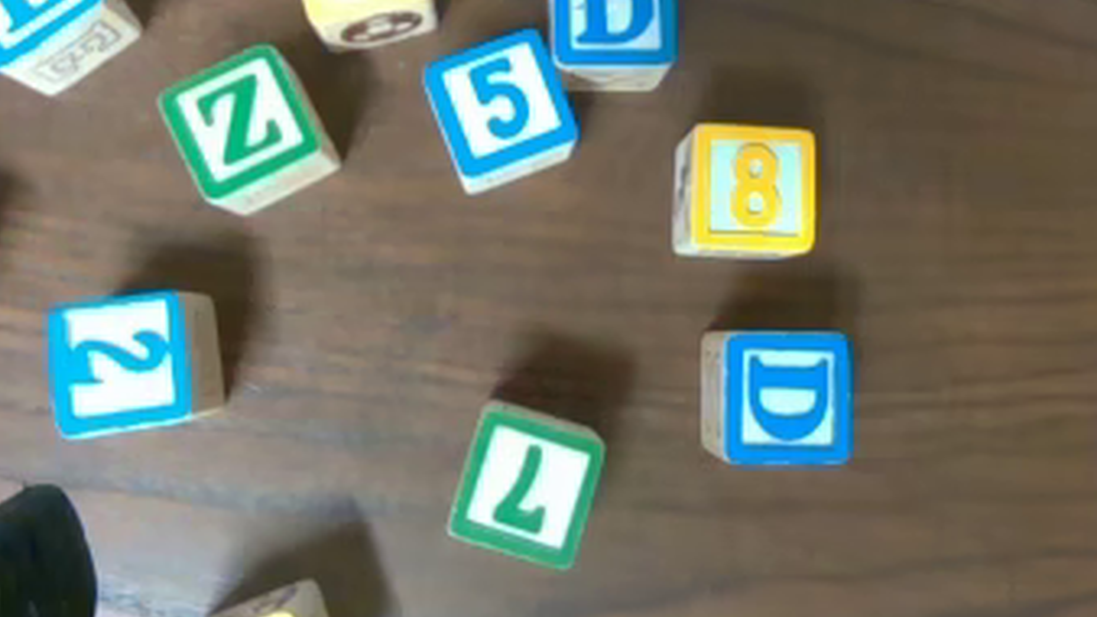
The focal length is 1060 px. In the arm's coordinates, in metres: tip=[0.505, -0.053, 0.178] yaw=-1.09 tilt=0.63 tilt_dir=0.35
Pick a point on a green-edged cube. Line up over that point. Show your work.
Green-edged cube: at (537, 459)
Going straight down, the gripper lands at: (532, 445)
Offset right in the picture ≈ 0.001 m
Offset up in the picture ≈ -0.003 m
Picture right, in the arm's axes = (cos(yaw), sin(yaw)) = (cos(-1.09), sin(-1.09)) = (0.462, -0.887)
Picture up, in the arm's axes = (-sin(yaw), cos(yaw)) = (0.887, 0.462)
Move = offset right · picture right + offset up · picture up = 0.001 · (0.462, -0.887) + (-0.003) · (0.887, 0.462) = (-0.002, -0.002) m
Target = tip + move = (0.505, -0.053) + (-0.002, -0.002) = (0.503, -0.055) m
Length of the move = √((-0.002)² + (-0.002)²) = 0.003 m
Lined up before the move (within 0.02 m)? 0.003 < 0.02, so yes
